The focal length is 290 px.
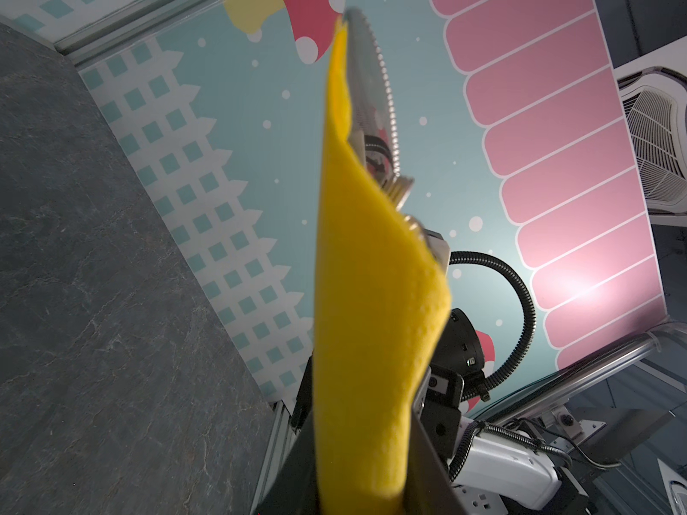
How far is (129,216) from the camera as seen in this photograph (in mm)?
466

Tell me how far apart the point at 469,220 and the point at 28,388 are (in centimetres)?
66.3

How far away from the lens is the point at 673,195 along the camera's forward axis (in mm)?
1554

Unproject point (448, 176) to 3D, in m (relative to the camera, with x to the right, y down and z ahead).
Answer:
(0.222, -0.160, 0.589)

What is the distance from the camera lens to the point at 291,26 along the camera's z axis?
534mm

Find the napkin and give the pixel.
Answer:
[368, 312]

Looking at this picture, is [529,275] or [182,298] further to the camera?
[529,275]

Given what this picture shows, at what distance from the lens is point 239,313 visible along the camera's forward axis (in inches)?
24.73

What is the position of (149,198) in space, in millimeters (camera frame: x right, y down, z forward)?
(-344, -100, 532)

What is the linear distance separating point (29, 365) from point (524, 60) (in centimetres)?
83.6

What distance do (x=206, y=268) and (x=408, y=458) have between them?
2.024ft

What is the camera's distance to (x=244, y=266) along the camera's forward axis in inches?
24.04

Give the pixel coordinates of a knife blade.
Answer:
[372, 89]

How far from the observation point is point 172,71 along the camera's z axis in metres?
0.544

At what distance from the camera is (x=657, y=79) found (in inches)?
55.37

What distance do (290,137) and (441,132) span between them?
307 mm

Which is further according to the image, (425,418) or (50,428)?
(50,428)

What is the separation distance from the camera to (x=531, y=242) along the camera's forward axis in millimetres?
618

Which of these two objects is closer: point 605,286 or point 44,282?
point 44,282
